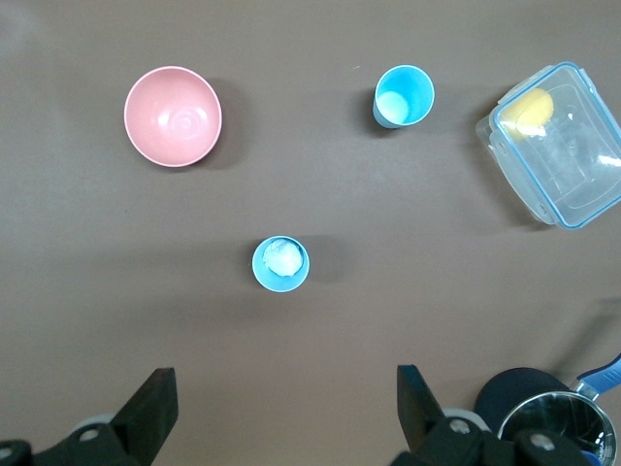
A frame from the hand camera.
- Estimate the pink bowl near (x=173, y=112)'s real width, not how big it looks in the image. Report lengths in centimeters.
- Side to side, the width of the pink bowl near (x=173, y=112) is about 13 cm.
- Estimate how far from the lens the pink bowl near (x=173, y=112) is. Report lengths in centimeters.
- The pink bowl near (x=173, y=112) is at a depth of 55 cm.
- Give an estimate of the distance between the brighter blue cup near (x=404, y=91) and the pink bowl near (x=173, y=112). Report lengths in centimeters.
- The brighter blue cup near (x=404, y=91) and the pink bowl near (x=173, y=112) are 34 cm apart.
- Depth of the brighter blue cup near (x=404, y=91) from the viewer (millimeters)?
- The brighter blue cup near (x=404, y=91) is at a depth of 547 mm.
